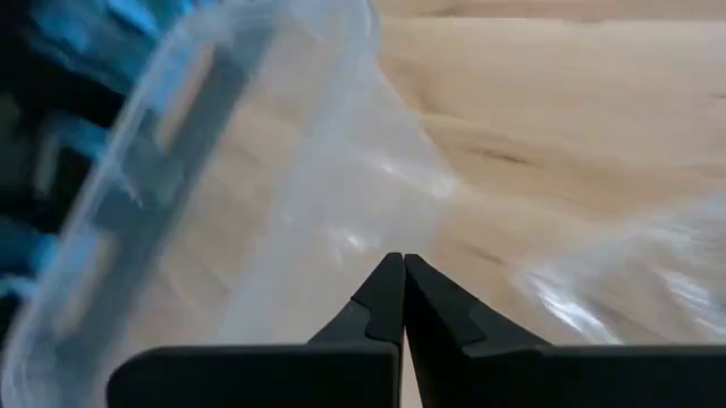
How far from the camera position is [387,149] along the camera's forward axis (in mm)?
296

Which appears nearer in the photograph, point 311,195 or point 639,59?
point 639,59

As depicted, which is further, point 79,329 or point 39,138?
point 79,329

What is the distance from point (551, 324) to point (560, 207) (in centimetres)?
6.7

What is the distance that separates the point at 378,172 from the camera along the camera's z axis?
0.962ft

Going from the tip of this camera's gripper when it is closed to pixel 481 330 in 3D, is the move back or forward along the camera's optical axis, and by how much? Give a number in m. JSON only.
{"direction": "back", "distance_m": 0.046}

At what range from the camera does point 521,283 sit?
215 millimetres

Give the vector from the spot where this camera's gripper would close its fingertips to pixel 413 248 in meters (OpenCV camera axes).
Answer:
(0.020, 0.012, 0.148)

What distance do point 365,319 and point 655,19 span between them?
0.868ft

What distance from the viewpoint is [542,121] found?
23.6cm

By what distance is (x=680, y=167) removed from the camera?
0.191m

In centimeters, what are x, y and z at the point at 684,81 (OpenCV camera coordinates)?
(17.4, -6.9, 20.2)

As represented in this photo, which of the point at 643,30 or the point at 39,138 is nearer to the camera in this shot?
the point at 643,30

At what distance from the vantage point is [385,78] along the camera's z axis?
0.320 metres

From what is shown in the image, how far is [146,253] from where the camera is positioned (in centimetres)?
44.0

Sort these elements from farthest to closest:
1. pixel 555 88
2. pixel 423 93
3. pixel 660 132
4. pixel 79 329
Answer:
pixel 79 329
pixel 423 93
pixel 555 88
pixel 660 132

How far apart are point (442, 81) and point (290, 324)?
22.7 centimetres

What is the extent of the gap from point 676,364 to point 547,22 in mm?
279

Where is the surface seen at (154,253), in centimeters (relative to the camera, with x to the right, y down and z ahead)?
(-25.4, 5.6, 43.2)

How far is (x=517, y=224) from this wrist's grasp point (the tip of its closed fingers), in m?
0.141

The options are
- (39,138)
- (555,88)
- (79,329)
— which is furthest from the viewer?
(79,329)

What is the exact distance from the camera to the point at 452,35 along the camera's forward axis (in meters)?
0.296

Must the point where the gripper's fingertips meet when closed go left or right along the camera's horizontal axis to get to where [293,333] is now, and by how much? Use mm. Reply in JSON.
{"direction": "left", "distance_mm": 71}

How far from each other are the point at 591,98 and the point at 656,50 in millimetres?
42

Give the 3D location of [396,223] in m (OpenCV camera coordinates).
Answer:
(0.019, 0.013, 0.271)

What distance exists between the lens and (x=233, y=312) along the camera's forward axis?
33.2 centimetres

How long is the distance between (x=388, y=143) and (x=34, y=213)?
1.143 feet
